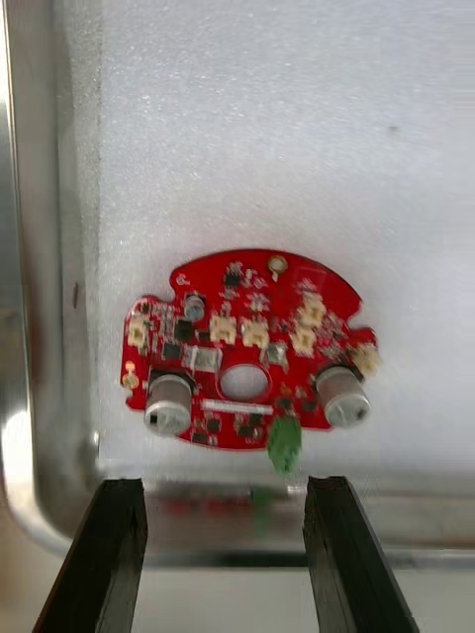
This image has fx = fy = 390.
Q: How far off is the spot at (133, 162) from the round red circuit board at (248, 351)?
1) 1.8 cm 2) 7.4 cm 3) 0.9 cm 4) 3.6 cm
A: 2)
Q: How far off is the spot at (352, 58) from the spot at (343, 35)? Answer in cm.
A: 0.7 cm
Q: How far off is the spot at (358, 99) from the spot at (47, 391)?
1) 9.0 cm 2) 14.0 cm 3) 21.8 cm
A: 2)
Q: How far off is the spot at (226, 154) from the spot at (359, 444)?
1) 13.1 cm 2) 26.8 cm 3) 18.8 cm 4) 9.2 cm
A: 1)
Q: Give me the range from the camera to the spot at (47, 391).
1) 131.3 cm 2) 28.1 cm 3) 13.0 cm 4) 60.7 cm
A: 3)
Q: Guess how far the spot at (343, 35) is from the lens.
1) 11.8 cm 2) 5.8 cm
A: 1)
